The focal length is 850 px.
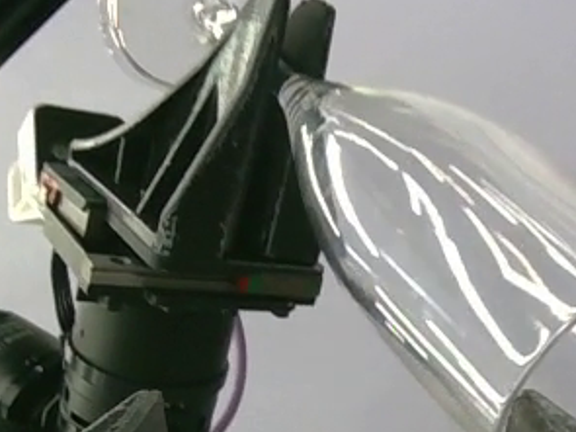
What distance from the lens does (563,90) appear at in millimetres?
889

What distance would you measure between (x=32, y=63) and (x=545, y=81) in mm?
540

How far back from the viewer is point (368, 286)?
179mm

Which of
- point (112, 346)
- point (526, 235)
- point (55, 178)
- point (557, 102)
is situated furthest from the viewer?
point (557, 102)

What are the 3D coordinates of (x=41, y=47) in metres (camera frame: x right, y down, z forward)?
(-0.257, -0.173, 0.931)

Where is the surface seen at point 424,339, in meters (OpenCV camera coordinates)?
(0.027, 0.024, 0.165)

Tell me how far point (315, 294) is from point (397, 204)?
4.30 inches

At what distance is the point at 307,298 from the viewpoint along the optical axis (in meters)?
0.282

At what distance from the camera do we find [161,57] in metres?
0.300

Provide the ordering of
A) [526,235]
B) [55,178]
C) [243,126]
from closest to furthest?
[526,235] < [243,126] < [55,178]

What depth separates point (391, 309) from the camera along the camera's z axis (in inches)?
6.80

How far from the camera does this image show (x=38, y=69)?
0.925m

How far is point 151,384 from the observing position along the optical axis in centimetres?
28.9

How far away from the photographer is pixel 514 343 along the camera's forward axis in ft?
0.492

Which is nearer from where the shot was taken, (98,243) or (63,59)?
(98,243)

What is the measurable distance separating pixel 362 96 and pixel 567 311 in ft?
0.266

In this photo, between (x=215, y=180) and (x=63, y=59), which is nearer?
(x=215, y=180)

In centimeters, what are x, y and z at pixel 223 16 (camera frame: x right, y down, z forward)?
(-2.1, -6.7, 30.0)

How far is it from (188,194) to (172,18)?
0.077 meters

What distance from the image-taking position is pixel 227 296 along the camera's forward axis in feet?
0.879

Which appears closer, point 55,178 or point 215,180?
point 215,180

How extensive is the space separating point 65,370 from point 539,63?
28.18 inches
